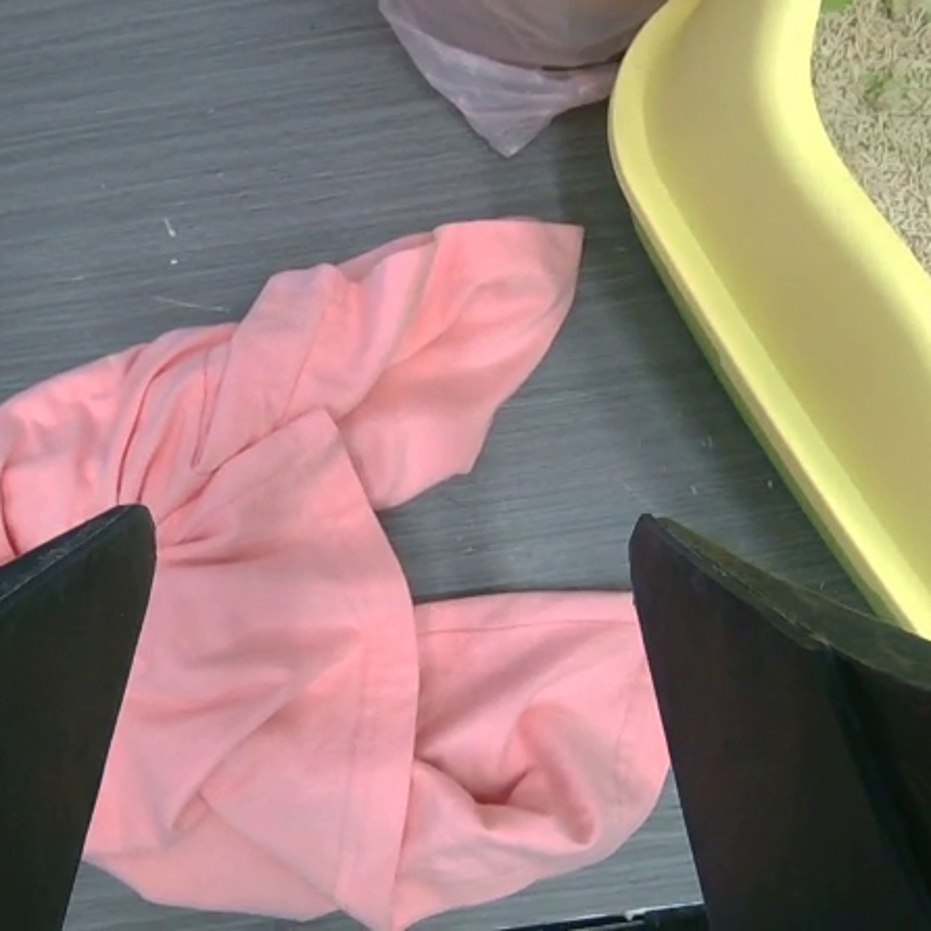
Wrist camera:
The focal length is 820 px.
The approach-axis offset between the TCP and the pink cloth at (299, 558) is 9.2 cm.
